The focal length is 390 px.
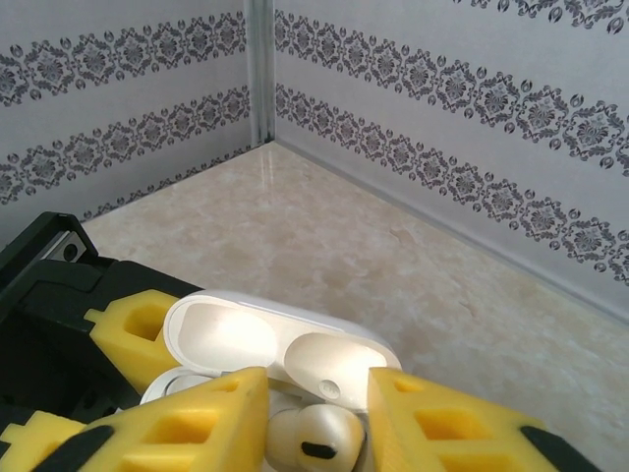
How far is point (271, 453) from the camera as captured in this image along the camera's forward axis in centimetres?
8.6

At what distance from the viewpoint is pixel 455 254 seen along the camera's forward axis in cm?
58.2

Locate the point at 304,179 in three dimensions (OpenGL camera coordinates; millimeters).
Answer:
(-20, 112, -717)

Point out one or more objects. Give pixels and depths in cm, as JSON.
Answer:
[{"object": "pale earbud", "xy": [313, 437], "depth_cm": 8.4}]

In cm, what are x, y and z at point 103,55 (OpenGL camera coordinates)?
(-31.3, 27.4, -56.7)

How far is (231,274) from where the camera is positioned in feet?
1.741

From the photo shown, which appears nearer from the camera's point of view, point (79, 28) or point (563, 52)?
point (563, 52)

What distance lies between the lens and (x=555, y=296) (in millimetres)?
526

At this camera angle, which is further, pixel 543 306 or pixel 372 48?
pixel 372 48

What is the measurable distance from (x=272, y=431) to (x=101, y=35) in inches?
25.62

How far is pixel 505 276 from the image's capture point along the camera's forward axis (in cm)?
55.1

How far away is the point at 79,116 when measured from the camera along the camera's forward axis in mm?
584

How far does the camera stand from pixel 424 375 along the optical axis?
1.413 feet

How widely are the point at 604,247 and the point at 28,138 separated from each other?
2.648ft

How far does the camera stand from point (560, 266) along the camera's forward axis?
0.551 m

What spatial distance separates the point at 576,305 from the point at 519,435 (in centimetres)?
56.1

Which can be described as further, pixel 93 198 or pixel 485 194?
pixel 93 198

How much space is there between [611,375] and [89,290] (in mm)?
544
